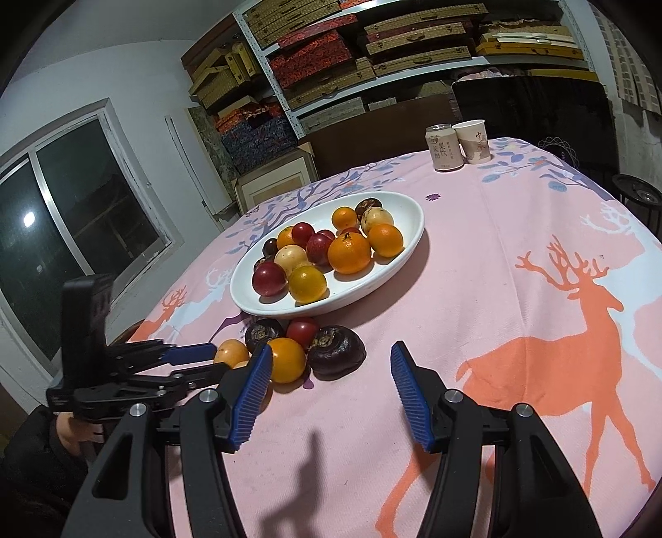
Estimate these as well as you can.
Question: Measure the straight-line distance from the spot at pixel (335, 483) to the white oval plate at (408, 215). Measure in inches. Number only.
Answer: 11.2

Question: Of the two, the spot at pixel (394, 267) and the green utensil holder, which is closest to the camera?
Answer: Green utensil holder not found.

Question: How far is the spot at pixel (390, 493) from me, looking through this camera? Measure in inches. Number only.
Answer: 4.0

Question: Determine whether the spot at pixel (363, 318) is positioned farther from the camera than the drink can. Reply YES or NO.
Answer: NO.

Question: Give the depth of the paper cup relative to the camera. Measure in inches. Number only.
Answer: 15.0

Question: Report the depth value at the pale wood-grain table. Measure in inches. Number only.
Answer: No pale wood-grain table in view.

